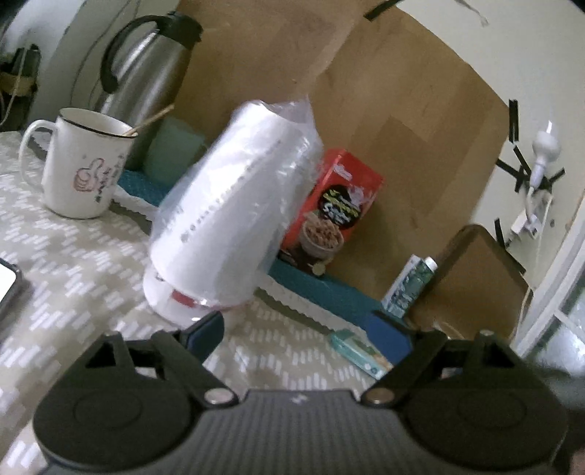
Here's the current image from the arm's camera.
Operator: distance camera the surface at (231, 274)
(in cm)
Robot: 16.6
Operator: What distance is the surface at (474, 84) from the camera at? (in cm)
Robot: 40.6
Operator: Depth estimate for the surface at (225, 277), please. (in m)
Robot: 0.164
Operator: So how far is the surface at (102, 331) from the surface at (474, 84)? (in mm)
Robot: 686
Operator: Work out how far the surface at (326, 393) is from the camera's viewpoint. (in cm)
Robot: 5.8
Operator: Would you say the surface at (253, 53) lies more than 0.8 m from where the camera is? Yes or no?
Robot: No
